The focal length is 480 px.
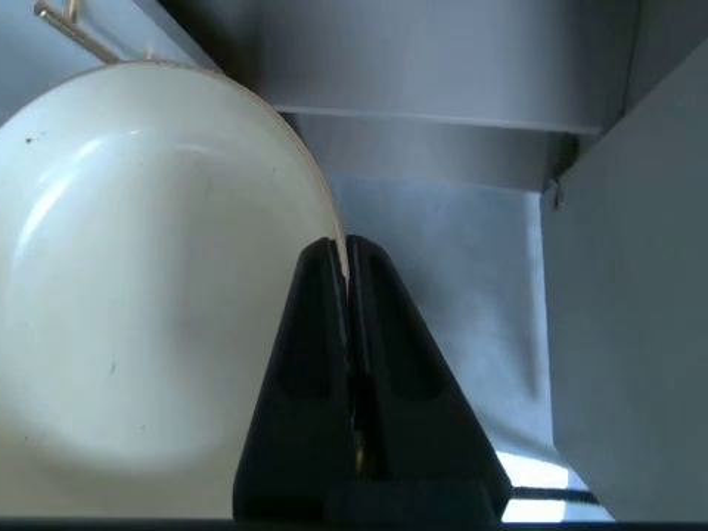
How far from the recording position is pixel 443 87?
0.57 m

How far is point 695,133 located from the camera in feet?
1.21

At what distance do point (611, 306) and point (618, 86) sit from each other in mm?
230

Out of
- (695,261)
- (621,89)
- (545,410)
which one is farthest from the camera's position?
(545,410)

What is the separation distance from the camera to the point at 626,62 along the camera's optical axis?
0.53 metres

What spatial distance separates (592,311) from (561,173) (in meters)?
0.22

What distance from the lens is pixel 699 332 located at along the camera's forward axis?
1.201ft

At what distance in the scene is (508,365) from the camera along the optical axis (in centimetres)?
90.7

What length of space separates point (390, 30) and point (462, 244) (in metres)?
0.46

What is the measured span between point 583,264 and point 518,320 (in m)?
0.31

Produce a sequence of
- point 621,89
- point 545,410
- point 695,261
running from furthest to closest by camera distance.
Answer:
point 545,410
point 621,89
point 695,261

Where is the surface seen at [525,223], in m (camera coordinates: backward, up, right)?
(-0.927, 0.078, 0.314)

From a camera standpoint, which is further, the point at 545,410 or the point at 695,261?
the point at 545,410

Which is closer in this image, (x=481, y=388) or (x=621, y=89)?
(x=621, y=89)

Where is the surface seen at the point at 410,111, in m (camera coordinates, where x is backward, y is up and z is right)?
(-0.567, 0.179, 0.064)

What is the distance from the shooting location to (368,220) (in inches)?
38.18

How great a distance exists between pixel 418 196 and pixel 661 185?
0.56 metres

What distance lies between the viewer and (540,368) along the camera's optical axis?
89.9 centimetres

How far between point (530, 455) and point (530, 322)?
23.3 centimetres

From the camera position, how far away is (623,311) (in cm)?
50.2

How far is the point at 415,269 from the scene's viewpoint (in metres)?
0.95

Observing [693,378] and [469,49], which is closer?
[693,378]

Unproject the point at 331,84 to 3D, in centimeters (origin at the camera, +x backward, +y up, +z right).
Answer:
(-59.0, 22.1, -2.9)
